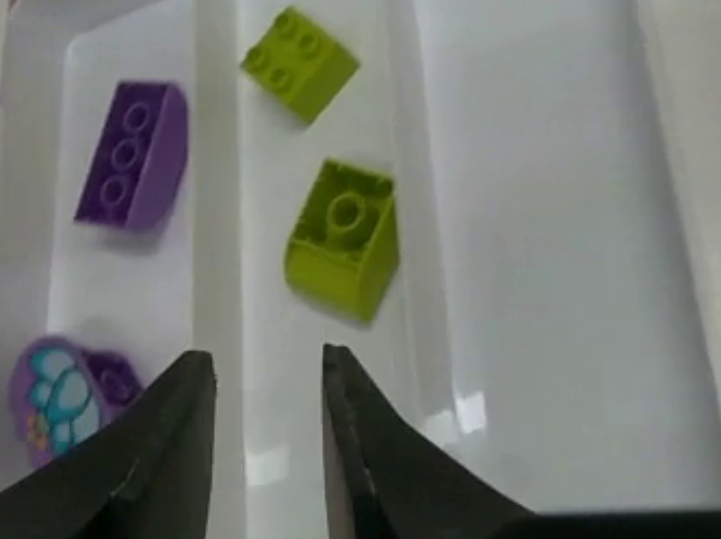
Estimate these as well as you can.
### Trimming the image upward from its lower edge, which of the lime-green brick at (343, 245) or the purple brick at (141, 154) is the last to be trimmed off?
the purple brick

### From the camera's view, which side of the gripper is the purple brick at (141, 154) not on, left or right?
right

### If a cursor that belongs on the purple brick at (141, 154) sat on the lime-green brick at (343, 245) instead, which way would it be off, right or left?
right

